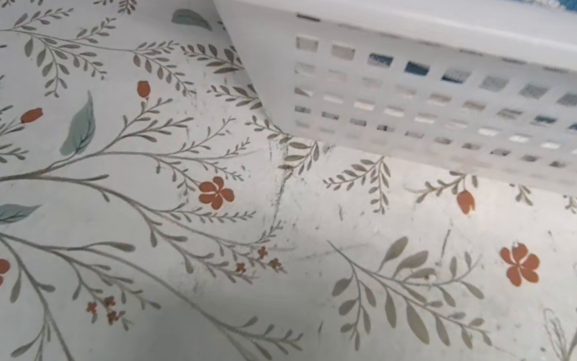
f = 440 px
From this vantage point, how far off is the point at (265,298) in centimetres? Round it. -> 17 cm.
Tell me the distance from the camera to the point at (28,37). (in centimetres) Round it. -> 22 cm.
Quick one: the point at (153,350) nearer the lens than the point at (60,163)? -> Yes.
